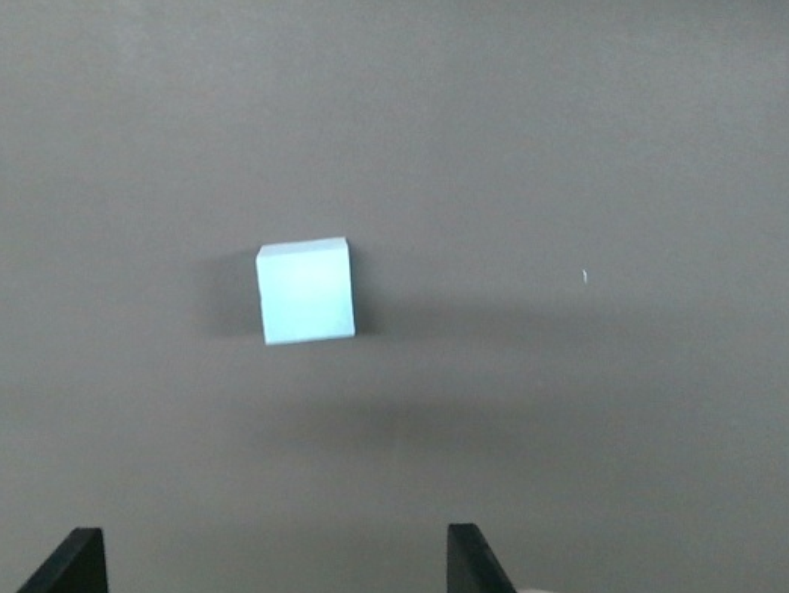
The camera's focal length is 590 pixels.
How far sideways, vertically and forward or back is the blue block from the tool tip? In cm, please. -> Head 0.2 centimeters right, 8.6 centimeters up and 21.9 centimeters forward.
